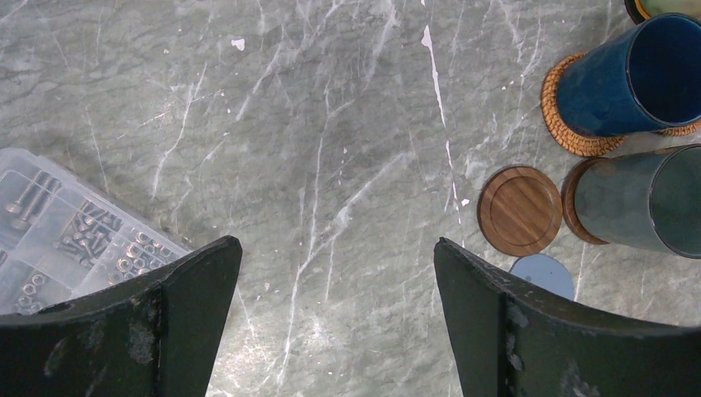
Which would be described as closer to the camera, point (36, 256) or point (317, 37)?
point (36, 256)

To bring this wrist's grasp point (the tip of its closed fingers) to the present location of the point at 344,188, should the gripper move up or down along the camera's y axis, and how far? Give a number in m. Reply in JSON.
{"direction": "up", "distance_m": 0.029}

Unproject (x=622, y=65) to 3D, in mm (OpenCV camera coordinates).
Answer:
(212, -105, 275)

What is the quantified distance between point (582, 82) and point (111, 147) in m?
0.423

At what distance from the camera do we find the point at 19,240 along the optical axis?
0.946ft

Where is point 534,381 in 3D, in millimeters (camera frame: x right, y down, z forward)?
(38, 37, 72)

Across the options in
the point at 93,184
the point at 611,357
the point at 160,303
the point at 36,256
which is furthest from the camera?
the point at 93,184

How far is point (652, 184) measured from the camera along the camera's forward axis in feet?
0.888

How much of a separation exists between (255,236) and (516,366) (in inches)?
10.86

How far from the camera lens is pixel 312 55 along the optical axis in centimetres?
33.2

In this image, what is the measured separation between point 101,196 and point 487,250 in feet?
1.141

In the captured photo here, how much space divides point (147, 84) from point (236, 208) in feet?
0.439

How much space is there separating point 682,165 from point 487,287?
12.37 inches

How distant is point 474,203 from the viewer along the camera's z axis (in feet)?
1.159

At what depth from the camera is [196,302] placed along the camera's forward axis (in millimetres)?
105

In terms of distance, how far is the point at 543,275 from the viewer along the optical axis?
362 millimetres

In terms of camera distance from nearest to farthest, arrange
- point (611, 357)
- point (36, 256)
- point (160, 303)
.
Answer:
point (611, 357), point (160, 303), point (36, 256)

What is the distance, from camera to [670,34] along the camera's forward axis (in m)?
0.292

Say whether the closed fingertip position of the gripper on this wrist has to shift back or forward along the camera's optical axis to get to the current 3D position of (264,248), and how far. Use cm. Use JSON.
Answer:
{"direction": "forward", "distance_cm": 17.8}

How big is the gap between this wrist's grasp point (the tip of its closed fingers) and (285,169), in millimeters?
193

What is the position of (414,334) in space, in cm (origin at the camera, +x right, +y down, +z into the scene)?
(6.3, 13.0, 34.6)

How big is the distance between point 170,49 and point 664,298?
1.836 ft

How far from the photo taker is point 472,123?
353mm

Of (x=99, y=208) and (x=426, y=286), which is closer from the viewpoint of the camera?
(x=99, y=208)

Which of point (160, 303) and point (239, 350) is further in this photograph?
point (239, 350)

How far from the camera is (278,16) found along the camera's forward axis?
32.7cm

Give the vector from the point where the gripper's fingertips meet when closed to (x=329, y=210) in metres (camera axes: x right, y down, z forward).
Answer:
(-0.013, -0.008, 0.186)
